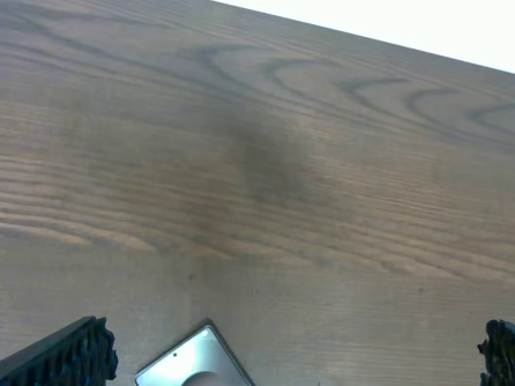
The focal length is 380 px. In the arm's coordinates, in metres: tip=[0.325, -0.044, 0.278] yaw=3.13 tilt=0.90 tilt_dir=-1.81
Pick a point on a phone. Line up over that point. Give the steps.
Phone: at (195, 383)
Spot straight below the gripper: (222, 362)
Gap right in the picture ≈ -0.022 m
Gap up in the picture ≈ -0.017 m
Picture right, in the arm's axes = (cos(yaw), sin(yaw)) = (cos(3.13), sin(3.13)) = (-1.000, 0.012)
Picture up, in the arm's axes = (-sin(yaw), cos(yaw)) = (-0.012, -1.000)
Move = gap right × picture right + gap up × picture up = -0.022 × (-1.000, 0.012) + (-0.017) × (-0.012, -1.000) = (0.022, 0.017) m
New position = tip + move = (0.325, -0.044) + (0.022, 0.017) = (0.347, -0.027) m
Length of the move = √(0.022² + 0.017²) = 0.028 m
Lined up already (within 0.02 m)? 0.028 ≥ 0.02, so no
